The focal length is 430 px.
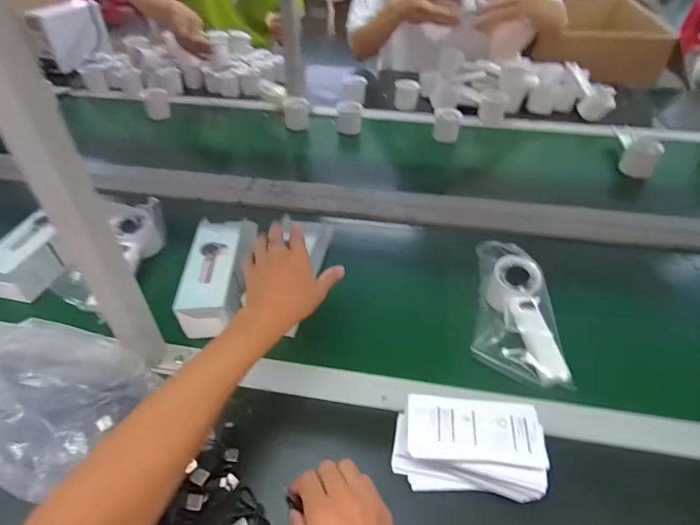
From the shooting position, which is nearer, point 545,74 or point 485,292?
point 485,292

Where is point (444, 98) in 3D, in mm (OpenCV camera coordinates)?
(232, -403, 1047)

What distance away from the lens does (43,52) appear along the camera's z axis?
122.9 centimetres

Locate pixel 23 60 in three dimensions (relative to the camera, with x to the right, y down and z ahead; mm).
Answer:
(-220, -137, 289)

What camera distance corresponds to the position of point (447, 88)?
1.038 metres

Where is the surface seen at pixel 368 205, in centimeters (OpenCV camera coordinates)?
(3.5, -10.9, 81.7)

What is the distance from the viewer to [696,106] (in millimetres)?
1264

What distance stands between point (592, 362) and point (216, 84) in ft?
3.522

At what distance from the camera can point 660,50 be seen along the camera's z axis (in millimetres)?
1149

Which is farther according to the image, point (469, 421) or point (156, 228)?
point (156, 228)

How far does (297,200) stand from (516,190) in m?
0.842

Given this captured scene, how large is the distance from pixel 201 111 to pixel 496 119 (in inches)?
31.15

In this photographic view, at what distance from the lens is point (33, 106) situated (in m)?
0.299

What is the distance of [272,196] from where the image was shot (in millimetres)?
778

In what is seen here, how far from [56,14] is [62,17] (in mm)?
16

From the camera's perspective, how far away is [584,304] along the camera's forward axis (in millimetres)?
648

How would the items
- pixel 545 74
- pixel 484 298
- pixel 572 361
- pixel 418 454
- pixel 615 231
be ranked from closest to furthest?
pixel 418 454 < pixel 484 298 < pixel 572 361 < pixel 615 231 < pixel 545 74

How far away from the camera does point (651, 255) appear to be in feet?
2.100

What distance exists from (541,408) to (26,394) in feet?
1.920

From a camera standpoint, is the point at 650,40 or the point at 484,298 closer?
the point at 484,298

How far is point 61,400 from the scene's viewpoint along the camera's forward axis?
413mm

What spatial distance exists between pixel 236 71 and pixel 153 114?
0.247 m

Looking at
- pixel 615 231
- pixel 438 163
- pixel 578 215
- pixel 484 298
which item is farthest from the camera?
pixel 438 163
